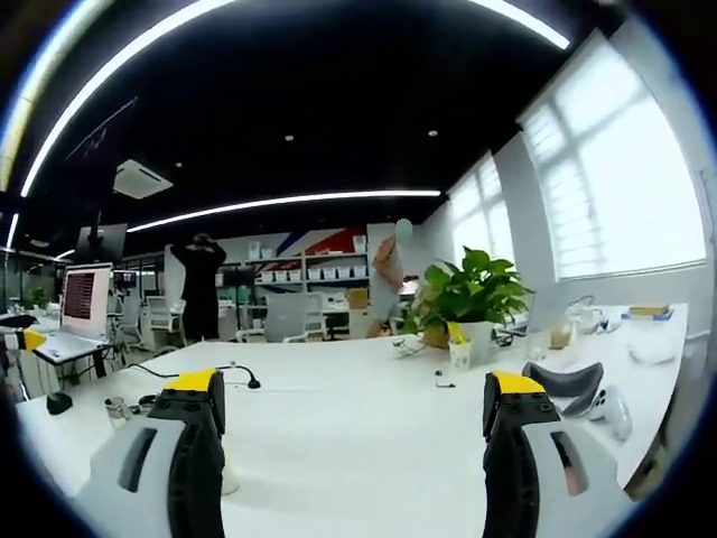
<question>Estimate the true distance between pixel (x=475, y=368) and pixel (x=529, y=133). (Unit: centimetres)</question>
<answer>255.8</answer>
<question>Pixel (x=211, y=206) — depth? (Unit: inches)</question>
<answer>137.0</answer>
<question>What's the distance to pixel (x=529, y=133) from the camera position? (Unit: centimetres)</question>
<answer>171.4</answer>
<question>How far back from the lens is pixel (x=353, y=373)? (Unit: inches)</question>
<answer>26.4</answer>
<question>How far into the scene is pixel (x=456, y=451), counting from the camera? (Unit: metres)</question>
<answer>0.251</answer>
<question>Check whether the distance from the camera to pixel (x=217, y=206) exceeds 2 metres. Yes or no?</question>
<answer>Yes</answer>
